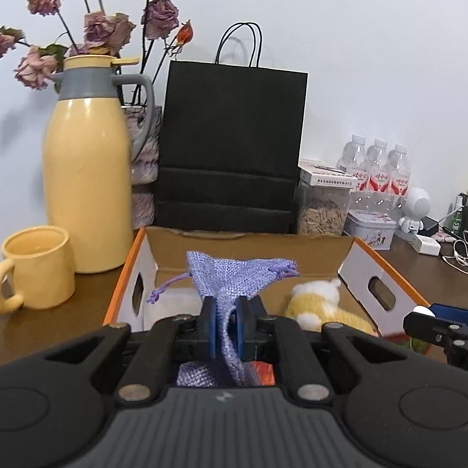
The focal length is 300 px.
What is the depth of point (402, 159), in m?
0.633
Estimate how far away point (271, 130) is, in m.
0.520
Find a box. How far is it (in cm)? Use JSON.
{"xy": [249, 247], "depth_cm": 44.2}
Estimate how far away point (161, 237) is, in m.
0.423
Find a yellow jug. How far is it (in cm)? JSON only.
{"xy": [86, 186], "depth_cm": 37.7}
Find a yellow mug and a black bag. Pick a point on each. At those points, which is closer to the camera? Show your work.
Yellow mug: pixel (34, 267), depth ≈ 30.5 cm
Black bag: pixel (231, 145), depth ≈ 53.3 cm
Comparison: 30.5 < 53.3
Closer to the camera: yellow mug
